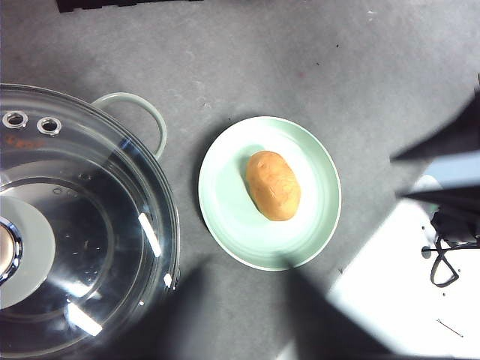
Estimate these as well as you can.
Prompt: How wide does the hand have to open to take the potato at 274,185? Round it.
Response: I'd say 6 centimetres.

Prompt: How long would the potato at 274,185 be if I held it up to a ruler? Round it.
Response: I'd put the potato at 274,185 at 9 centimetres.

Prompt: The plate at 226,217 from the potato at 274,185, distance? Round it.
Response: Straight line: 8 centimetres.

